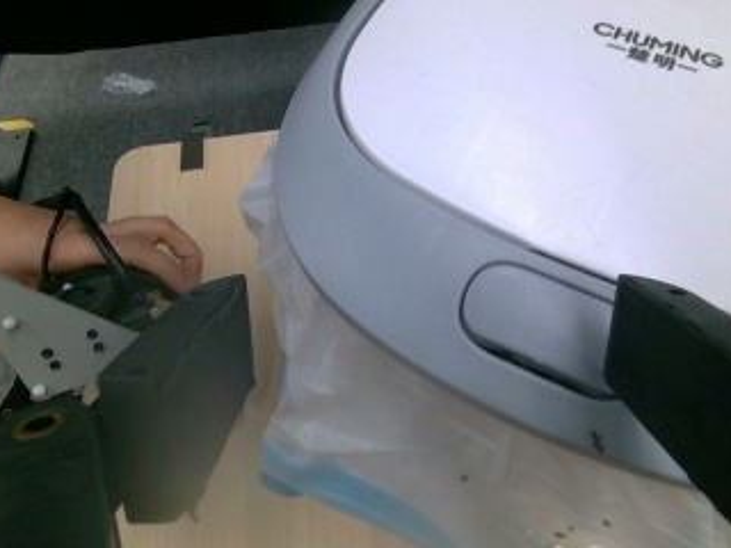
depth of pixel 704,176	119 millimeters
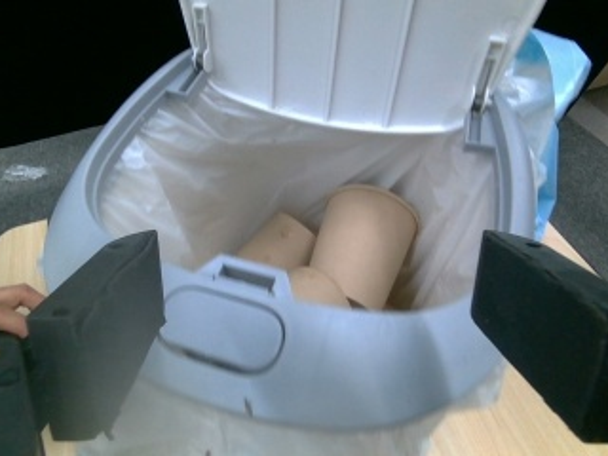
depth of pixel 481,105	199 millimeters
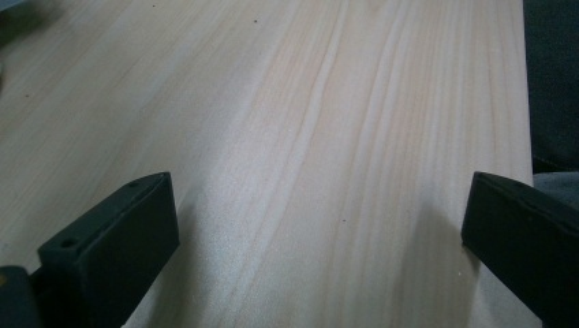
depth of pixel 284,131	117 millimeters
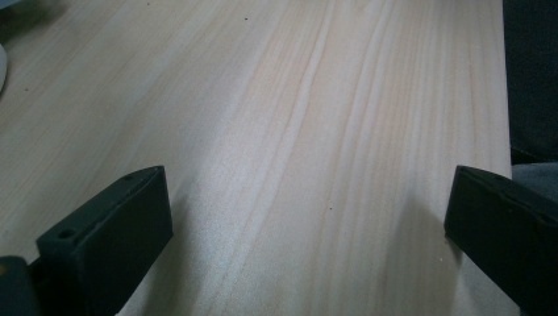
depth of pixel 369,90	127 millimeters
